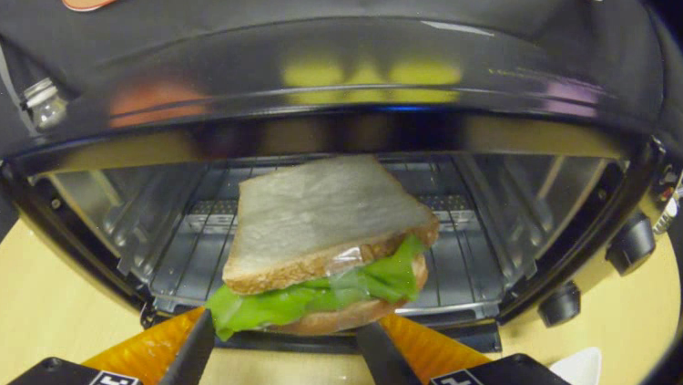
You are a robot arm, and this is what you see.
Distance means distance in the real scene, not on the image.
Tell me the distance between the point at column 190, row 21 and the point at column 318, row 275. 538 mm
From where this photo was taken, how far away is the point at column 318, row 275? 111 mm
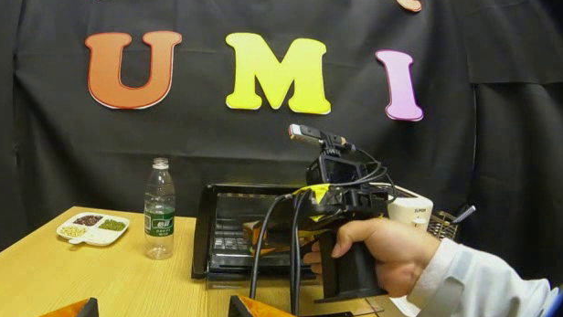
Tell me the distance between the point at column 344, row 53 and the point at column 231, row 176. 623 mm
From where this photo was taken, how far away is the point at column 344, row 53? 964 mm
